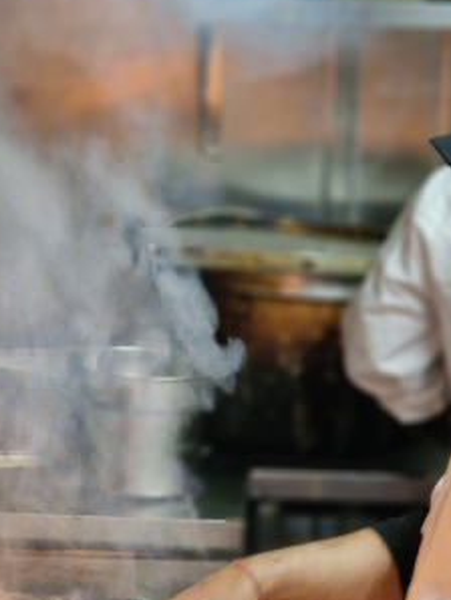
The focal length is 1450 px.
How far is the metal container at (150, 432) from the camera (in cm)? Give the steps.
Endpoints: (145, 347), (145, 500)
Real size: about 28.5 cm
Size in the image = 500 - 347 = 153 px
Depth = focal length * real size / size in the image = 1450 * 28.5 / 153 = 270.1 cm
